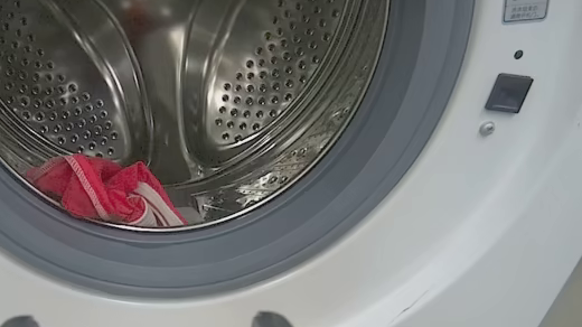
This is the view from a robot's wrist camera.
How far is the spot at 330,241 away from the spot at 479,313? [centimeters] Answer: 12.4
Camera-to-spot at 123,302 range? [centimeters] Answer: 37.2
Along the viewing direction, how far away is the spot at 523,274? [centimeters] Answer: 41.8
